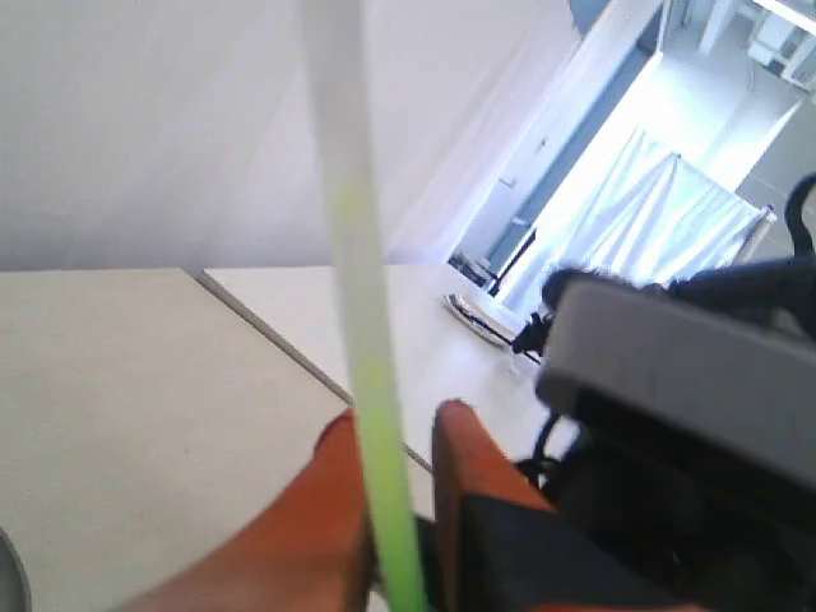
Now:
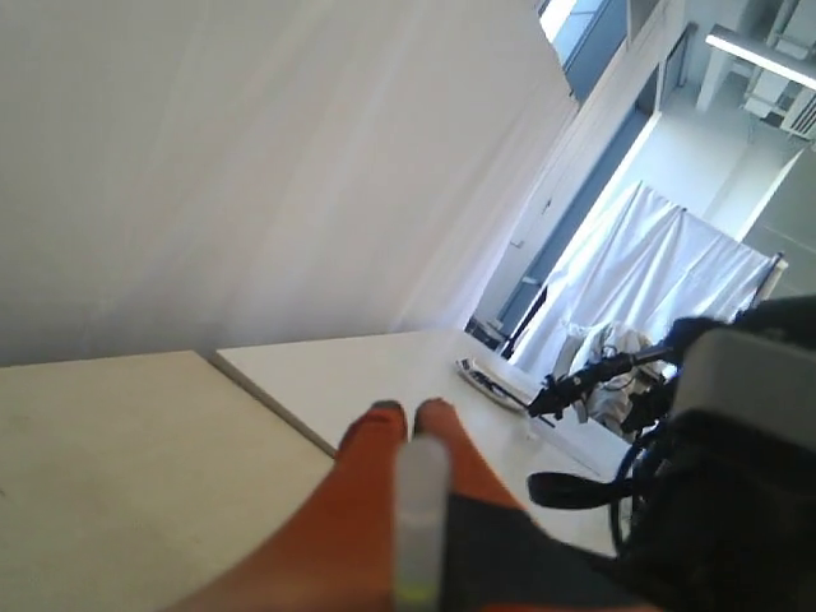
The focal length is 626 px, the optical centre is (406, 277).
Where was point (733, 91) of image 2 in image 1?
[738, 34]
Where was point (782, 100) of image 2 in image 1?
[785, 47]
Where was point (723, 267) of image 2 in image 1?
[712, 214]
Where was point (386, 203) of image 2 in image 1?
[380, 130]
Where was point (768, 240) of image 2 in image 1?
[760, 191]
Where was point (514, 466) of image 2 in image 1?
[495, 398]
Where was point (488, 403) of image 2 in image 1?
[473, 337]
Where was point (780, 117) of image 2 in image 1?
[782, 66]
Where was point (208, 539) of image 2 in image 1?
[194, 450]
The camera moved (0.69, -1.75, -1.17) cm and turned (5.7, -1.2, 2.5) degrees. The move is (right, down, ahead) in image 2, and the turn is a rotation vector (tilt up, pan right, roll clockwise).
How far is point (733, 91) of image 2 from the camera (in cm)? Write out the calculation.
In image 1: (738, 34)
Lens distortion: small
Without the rotation = (738, 34) rotated by (-5.7, 1.2, -2.5) degrees = (734, 87)
Parallax in y = 87 - 91 = -4 px, too small to triangulate
Estimated depth ~ 525.7 cm
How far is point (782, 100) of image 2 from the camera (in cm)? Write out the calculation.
In image 1: (785, 47)
Lens distortion: small
Without the rotation = (785, 47) rotated by (-5.7, 1.2, -2.5) degrees = (782, 97)
Parallax in y = 97 - 100 = -3 px, too small to triangulate
Estimated depth ~ 482.1 cm
